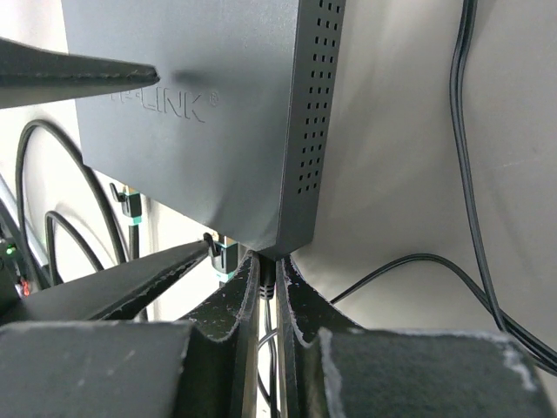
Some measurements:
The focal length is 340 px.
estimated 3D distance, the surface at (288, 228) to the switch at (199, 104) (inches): 2.3
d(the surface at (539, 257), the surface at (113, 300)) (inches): 5.3
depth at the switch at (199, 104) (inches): 5.1
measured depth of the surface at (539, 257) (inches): 3.8
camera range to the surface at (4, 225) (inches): 18.5
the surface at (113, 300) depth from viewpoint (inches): 4.5
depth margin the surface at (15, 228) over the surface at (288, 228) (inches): 13.4
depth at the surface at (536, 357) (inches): 4.0
